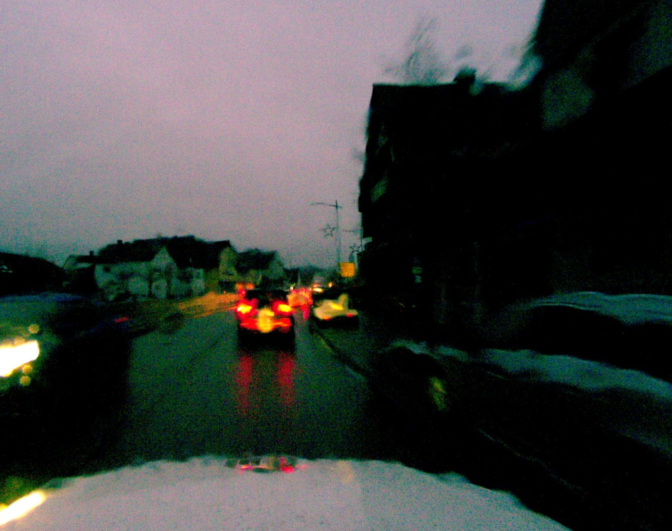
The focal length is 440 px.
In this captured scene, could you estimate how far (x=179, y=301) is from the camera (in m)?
25.6

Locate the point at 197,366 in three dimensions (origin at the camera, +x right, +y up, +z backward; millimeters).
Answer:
(-2906, -2048, -8755)

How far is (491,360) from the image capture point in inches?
171

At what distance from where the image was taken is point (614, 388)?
8.82 ft

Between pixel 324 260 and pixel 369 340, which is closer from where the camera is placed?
pixel 369 340

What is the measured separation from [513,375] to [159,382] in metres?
5.55

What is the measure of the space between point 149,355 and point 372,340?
6013 mm

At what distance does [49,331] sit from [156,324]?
1368cm

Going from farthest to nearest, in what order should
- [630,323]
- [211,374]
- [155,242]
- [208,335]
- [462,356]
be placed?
[155,242] → [208,335] → [211,374] → [462,356] → [630,323]

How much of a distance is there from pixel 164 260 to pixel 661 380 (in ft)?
242

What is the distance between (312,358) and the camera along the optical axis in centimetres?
989

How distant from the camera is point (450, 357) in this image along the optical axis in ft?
15.7

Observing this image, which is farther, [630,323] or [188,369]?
[188,369]

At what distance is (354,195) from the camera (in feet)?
24.9

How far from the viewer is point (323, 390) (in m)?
6.81

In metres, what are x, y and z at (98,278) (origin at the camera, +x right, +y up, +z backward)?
(-37.79, -1.87, -64.80)

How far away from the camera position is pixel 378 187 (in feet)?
24.7

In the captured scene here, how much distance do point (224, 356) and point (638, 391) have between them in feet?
28.7

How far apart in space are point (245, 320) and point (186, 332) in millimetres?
4276

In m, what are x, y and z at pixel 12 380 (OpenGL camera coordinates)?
(-3.56, -1.24, -4.28)

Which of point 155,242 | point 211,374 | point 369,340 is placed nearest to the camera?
point 211,374

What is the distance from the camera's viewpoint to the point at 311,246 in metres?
50.3

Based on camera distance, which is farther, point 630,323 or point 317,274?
point 317,274
